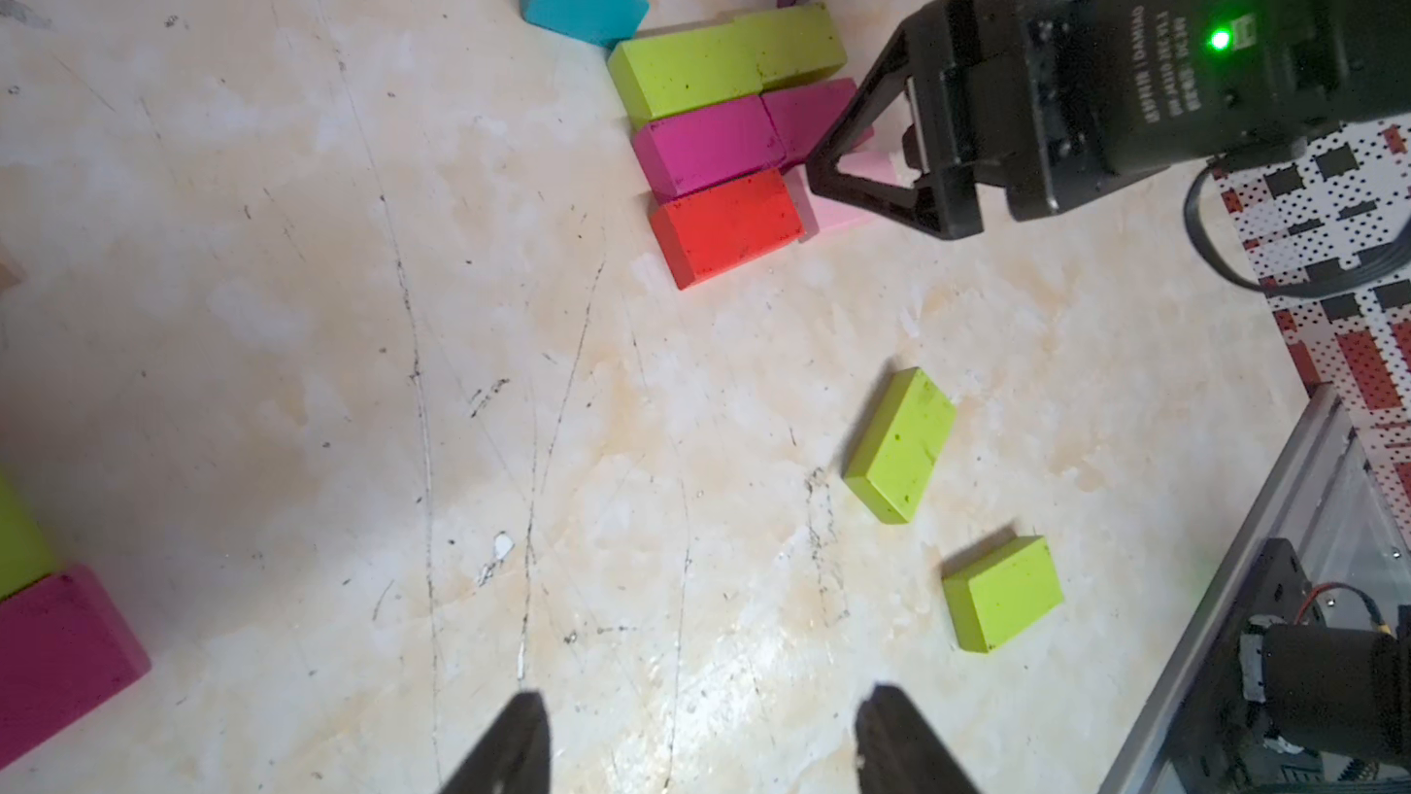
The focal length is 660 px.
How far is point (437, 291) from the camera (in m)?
0.211
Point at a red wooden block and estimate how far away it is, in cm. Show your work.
Position in the image: (722, 225)
Edge pixels: (710, 187), (742, 262)
Apparent size = √((742 − 710)² + (262 − 187)²) = 82 px
Real size ≈ 3.0 cm
Distance = focal length × real size / apparent size = 660 × 3.0 / 82 = 24.1 cm
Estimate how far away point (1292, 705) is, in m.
0.351
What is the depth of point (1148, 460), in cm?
39.6
